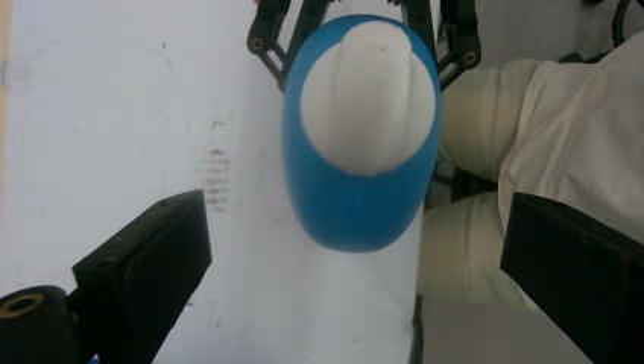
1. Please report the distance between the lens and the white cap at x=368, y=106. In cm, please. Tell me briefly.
7.9 centimetres or so.
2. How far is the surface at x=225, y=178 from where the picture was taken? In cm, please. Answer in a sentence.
I'd estimate 37.7 centimetres.
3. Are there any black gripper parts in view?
Yes, there are.
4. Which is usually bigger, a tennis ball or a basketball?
A basketball.
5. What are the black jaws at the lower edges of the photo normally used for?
Gripping and holding objects.
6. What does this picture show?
A view from above of a rounded blue and white plastic object by the edge of a white surface, with black gripper parts around it and someone in pale clothing to the right.
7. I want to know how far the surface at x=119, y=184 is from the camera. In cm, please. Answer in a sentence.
It's 38.6 centimetres away.
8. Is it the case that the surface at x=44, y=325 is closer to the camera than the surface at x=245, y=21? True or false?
true
